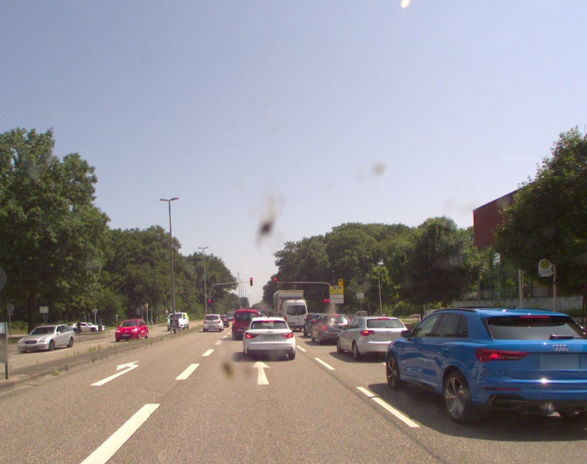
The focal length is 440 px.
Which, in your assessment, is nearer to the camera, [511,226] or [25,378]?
[25,378]

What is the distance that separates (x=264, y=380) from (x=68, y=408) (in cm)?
433

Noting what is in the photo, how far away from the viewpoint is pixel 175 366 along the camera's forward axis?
39.4 feet

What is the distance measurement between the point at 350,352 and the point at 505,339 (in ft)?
37.6

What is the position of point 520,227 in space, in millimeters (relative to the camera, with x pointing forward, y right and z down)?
(21077, 9715, -4)

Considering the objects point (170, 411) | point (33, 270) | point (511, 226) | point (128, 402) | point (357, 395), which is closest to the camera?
point (170, 411)

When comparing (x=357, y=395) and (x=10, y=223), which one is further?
(x=10, y=223)

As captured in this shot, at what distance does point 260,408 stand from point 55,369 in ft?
21.7

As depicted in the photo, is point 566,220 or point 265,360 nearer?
point 265,360

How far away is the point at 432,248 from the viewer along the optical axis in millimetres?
34868

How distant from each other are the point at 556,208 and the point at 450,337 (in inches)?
653

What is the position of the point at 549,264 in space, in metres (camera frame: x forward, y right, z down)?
(20.18, 10.60, 1.52)

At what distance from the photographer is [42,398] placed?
23.8ft

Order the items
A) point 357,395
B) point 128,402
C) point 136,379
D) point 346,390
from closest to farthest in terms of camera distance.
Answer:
point 128,402
point 357,395
point 346,390
point 136,379

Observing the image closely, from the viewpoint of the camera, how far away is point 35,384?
875 centimetres

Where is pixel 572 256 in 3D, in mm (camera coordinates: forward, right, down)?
(18929, 10748, 1141)

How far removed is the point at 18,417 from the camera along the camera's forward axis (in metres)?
5.87

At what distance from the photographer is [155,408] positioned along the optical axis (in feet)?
21.3

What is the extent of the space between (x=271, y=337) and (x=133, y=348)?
7344 mm

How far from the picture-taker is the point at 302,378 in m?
9.88

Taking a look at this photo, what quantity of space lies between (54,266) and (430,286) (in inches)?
1170

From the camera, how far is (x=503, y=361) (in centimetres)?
563

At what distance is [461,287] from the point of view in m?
33.9
